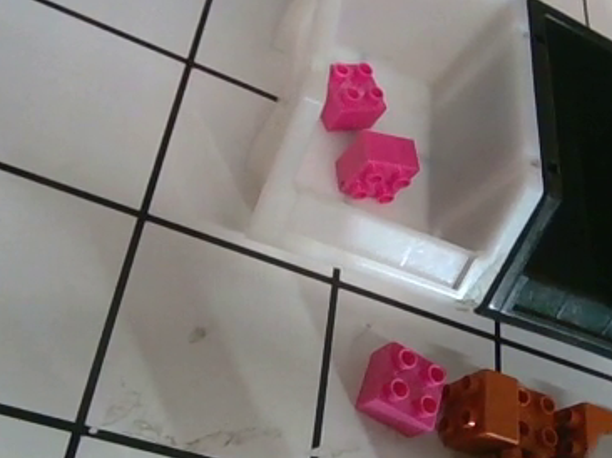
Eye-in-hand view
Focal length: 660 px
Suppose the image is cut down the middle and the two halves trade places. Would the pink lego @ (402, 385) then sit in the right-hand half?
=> no
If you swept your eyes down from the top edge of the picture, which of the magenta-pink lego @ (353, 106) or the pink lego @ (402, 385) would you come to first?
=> the magenta-pink lego
